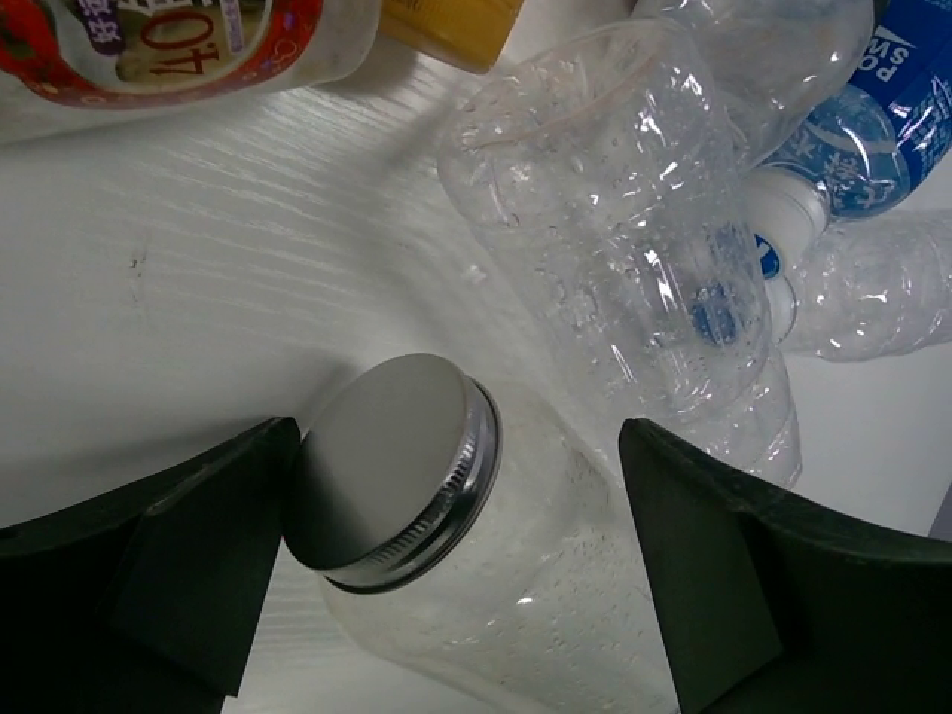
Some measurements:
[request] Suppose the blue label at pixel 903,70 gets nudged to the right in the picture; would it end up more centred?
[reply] No.
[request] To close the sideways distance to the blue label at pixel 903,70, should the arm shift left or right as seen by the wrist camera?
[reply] Right.
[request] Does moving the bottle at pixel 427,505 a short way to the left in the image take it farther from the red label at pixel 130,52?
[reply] No.
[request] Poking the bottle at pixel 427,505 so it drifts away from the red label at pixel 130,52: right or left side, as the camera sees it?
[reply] Left.
